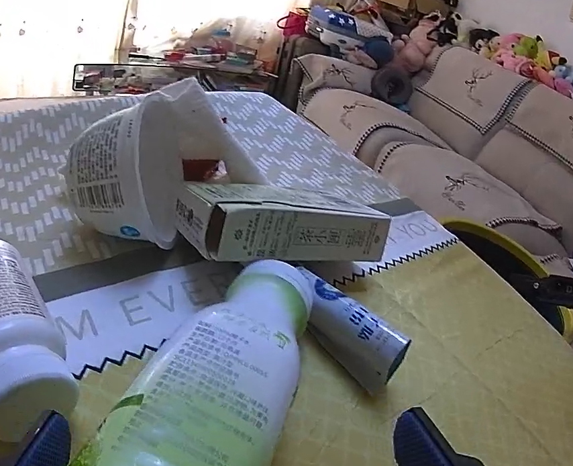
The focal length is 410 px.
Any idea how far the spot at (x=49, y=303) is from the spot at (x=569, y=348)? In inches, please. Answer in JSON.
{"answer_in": 16.4}
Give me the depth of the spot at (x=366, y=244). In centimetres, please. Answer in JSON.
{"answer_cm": 26.8}
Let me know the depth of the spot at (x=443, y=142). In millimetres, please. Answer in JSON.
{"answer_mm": 2035}
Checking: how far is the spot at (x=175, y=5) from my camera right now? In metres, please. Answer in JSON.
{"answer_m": 2.469}
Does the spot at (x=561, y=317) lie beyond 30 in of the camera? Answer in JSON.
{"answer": false}
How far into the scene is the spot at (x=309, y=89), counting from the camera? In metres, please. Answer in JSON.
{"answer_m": 2.316}
